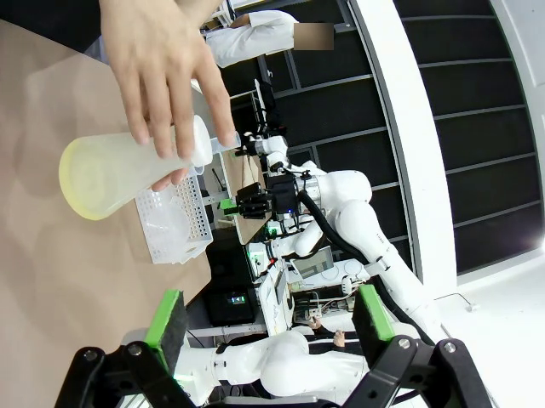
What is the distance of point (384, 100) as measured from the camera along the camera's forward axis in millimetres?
4199

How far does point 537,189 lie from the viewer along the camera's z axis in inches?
145.77

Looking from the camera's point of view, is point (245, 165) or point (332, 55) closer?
point (245, 165)

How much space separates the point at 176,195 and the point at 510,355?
3406 millimetres

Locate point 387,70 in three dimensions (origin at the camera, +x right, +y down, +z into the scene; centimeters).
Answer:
(169.8, -202.9, 395.3)

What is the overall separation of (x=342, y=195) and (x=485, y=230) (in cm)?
459.9

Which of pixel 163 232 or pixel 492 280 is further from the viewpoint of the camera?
pixel 492 280

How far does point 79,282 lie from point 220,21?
380.3cm

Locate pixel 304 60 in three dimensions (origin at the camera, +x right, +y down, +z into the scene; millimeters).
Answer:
(525, -2343, 4453)

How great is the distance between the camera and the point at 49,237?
0.367 m

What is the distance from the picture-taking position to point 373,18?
386.8 cm

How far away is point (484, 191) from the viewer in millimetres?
3916

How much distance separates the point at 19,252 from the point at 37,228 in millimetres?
51

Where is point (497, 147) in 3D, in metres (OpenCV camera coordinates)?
(3.487, -0.956, 3.778)

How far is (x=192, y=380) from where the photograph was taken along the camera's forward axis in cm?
71.9

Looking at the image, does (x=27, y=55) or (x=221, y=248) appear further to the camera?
(x=221, y=248)

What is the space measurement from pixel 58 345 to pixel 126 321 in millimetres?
171

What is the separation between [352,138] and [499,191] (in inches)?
98.99

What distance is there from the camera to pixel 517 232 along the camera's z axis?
3.879 meters

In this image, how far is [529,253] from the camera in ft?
12.498

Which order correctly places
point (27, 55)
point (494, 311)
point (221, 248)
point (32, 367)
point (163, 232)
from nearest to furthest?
1. point (32, 367)
2. point (27, 55)
3. point (163, 232)
4. point (221, 248)
5. point (494, 311)

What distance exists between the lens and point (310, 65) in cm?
444.5

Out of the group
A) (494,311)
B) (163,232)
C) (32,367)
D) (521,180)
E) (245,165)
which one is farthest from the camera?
(521,180)
